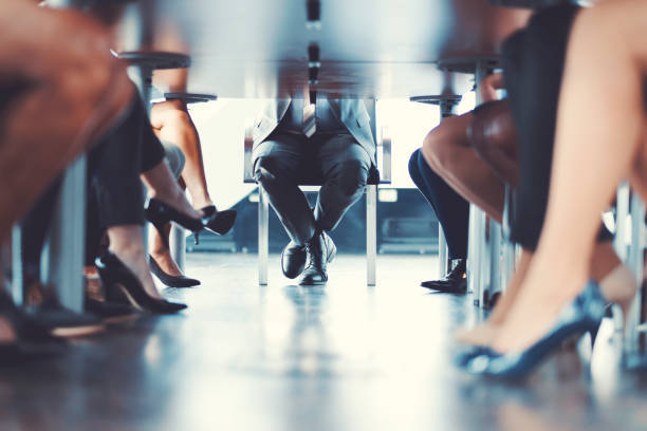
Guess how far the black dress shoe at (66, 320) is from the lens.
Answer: ~2.32 metres.
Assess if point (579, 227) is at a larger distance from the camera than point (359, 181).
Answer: No.
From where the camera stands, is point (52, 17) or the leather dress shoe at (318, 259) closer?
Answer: Point (52, 17).
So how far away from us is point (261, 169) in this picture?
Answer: ~3.52 metres.
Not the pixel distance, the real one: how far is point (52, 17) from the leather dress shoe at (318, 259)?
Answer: ~1.79 metres.
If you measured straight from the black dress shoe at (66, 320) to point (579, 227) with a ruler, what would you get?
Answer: ~1.02 metres.
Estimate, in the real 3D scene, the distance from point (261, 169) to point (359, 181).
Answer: ~0.30 metres.
